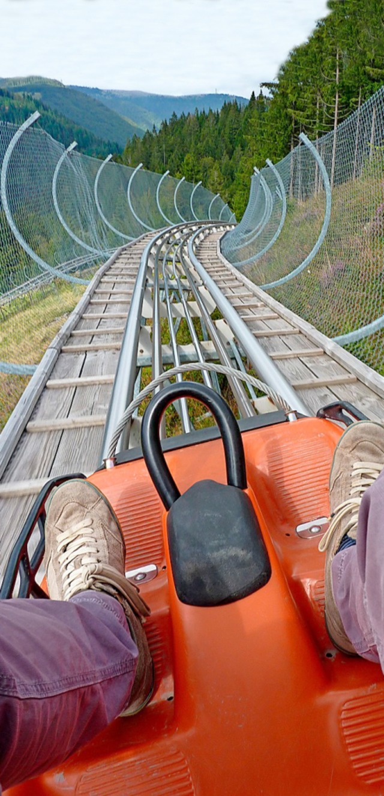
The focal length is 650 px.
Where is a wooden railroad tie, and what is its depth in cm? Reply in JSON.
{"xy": [65, 423], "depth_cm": 302.7}
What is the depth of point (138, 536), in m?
1.886
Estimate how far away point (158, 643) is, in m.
1.607
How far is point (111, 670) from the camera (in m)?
1.372
